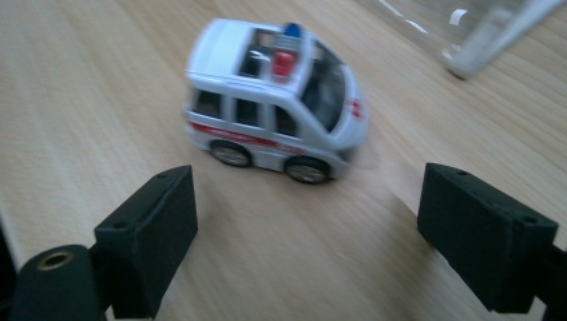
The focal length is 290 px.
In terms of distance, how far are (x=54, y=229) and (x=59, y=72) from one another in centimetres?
7.9

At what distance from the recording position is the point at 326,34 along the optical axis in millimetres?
149

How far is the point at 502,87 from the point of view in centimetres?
13.2

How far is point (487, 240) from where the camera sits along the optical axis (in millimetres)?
63

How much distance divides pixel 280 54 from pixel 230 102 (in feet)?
0.067

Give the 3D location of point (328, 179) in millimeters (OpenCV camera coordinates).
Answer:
(17, 7, 110)

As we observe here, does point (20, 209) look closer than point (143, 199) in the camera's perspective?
No

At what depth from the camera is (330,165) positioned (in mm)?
100

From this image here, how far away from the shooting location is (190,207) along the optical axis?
0.084 m

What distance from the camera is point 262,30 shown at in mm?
93

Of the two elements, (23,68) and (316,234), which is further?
(23,68)

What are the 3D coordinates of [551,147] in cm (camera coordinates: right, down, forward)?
(10.9, -0.5, 11.7)

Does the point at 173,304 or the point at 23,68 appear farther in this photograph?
the point at 23,68

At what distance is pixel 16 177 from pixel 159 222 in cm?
8.7

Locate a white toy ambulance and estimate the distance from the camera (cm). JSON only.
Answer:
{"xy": [274, 100], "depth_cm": 8.3}

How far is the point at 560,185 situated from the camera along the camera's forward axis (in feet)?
0.359

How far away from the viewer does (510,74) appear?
13.6 cm

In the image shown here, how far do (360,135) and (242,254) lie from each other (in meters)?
0.057
